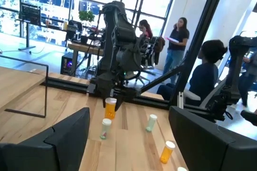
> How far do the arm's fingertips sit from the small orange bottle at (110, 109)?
Distance is 16.7 in.
